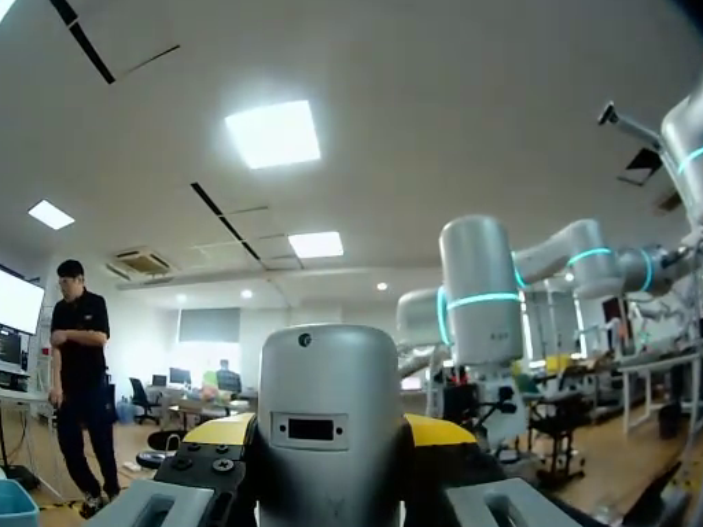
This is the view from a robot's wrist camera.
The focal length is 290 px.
Where along the depth axis is the probe at [330, 474], counting from the camera in cm? Roughly is fine.
Answer:
7 cm
At what distance from the camera does the point at [96, 187] appear in cm? Roughly is fine.
Answer:
194 cm
How far from the camera would you say the point at [445, 261] is in cm? Roughly is fine.
Answer:
37 cm
Next: depth of the point at [304, 231] minus depth of the point at [381, 131]. Measure in cm. Roughly is fine.
Answer:
131 cm
How far does the camera sit from the point at [328, 246] in cm? Roughly is fine.
Answer:
366 cm
